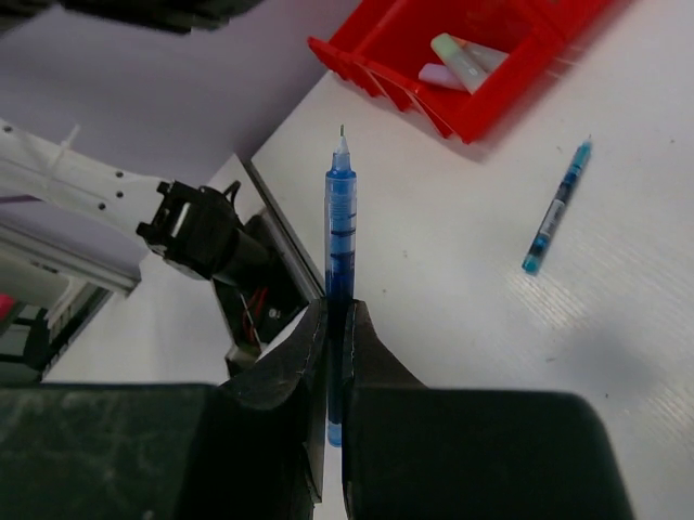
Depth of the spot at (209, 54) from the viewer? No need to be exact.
~63 cm

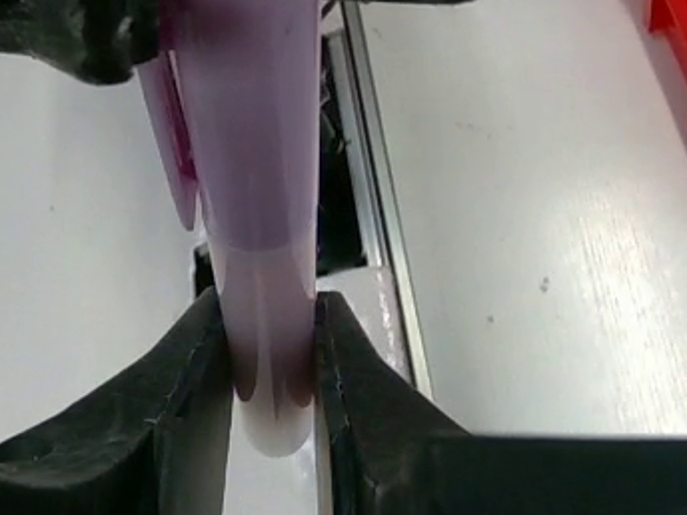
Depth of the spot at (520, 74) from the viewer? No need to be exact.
~56 cm

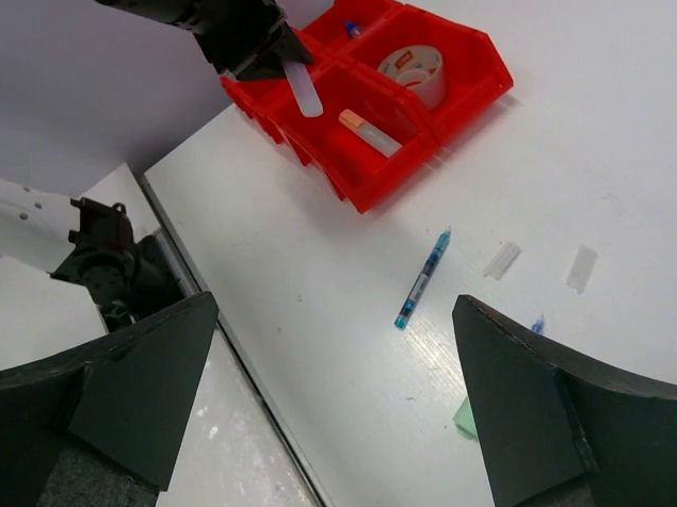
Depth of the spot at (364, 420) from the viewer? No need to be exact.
~38 cm

